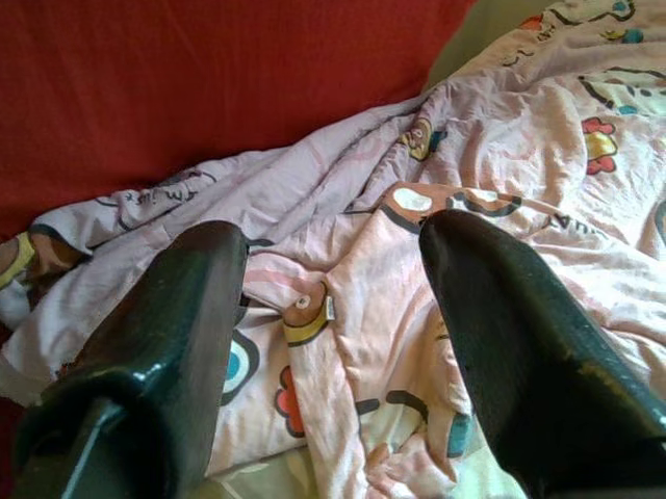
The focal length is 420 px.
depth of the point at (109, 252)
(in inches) Looks like 16.7 in.
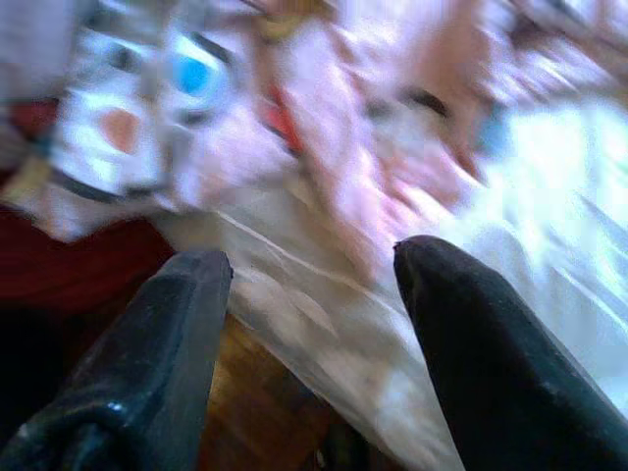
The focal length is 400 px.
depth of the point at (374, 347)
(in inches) Looks like 11.6 in.
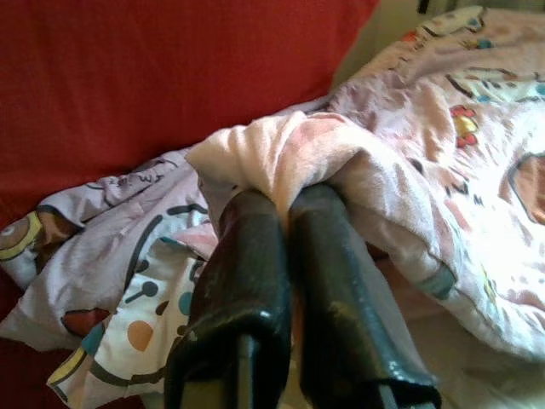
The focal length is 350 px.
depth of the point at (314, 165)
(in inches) Looks like 3.4 in.
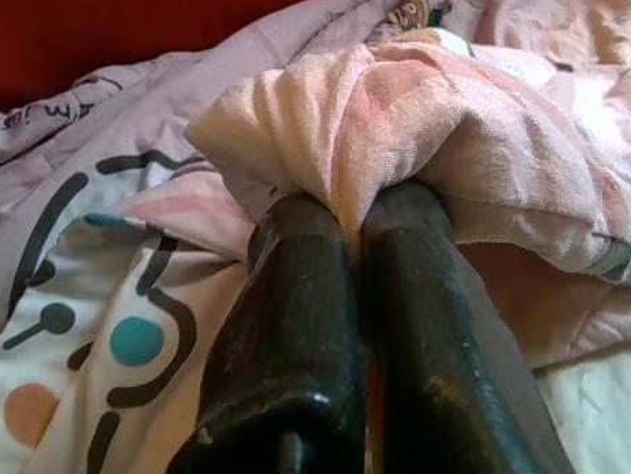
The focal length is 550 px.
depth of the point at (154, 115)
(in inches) Looks like 15.7 in.
